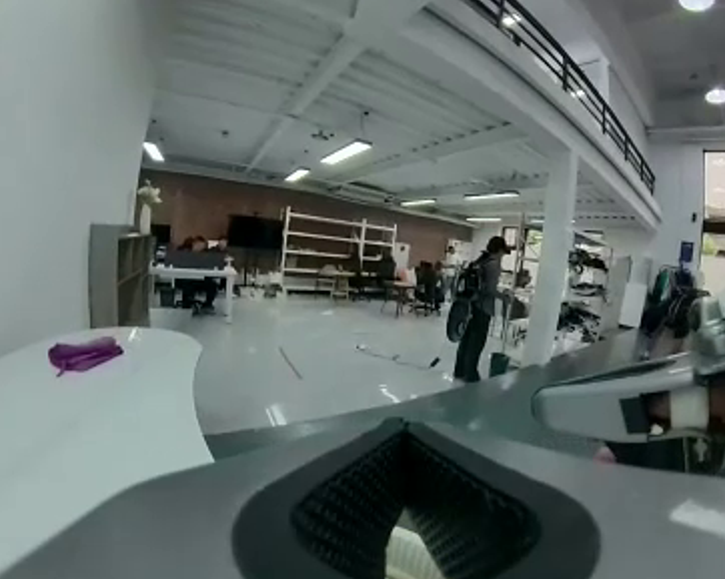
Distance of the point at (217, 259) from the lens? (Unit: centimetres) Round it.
approximately 411 cm
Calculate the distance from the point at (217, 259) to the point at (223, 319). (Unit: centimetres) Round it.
approximately 91 cm
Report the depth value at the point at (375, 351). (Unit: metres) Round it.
approximately 3.82 m
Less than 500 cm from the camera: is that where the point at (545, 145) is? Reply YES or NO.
YES
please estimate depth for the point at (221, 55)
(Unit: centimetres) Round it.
approximately 211 cm
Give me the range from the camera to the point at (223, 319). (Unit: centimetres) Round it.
approximately 437 cm
